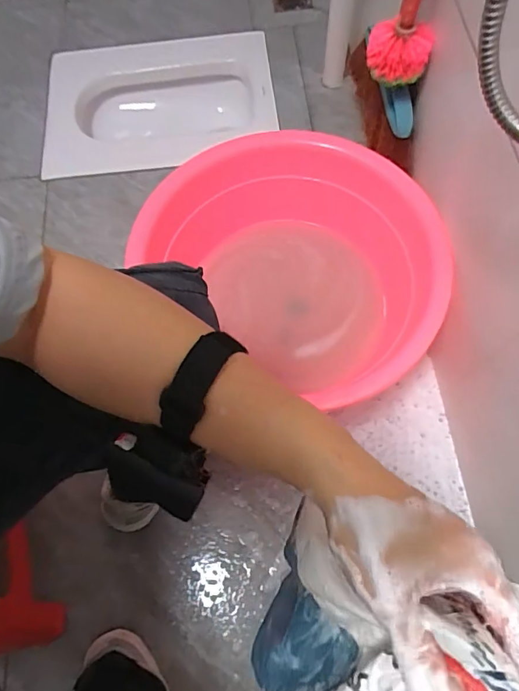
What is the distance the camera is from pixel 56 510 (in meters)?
0.748

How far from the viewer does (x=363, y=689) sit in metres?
0.268

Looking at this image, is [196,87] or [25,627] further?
[196,87]

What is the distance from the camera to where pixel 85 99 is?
120.8cm

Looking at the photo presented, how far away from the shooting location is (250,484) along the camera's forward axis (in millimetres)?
766

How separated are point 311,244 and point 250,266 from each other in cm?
12.5

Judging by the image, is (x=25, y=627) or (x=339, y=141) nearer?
(x=25, y=627)

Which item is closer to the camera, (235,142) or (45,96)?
(235,142)

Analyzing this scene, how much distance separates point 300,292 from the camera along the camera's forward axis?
0.898 m

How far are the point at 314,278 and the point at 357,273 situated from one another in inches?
3.27

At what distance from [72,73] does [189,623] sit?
127.4 cm

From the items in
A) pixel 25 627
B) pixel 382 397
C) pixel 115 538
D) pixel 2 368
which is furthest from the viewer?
pixel 382 397

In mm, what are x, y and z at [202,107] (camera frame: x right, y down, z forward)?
(-147, -613, 1199)

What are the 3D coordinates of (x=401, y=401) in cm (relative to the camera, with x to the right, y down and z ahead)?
(24.9, 9.9, 81.9)

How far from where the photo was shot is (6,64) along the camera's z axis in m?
1.162

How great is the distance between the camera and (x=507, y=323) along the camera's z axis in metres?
0.599

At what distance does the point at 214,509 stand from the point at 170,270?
1.588 feet

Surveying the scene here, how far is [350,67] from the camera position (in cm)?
98.9

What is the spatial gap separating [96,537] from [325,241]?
2.148 ft

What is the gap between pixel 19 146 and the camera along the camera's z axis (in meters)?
1.029

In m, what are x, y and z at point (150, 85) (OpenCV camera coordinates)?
(-0.270, -0.647, 1.158)

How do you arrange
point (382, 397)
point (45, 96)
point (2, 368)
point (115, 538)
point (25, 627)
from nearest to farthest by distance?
point (2, 368)
point (25, 627)
point (115, 538)
point (382, 397)
point (45, 96)

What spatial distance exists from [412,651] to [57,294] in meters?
0.280
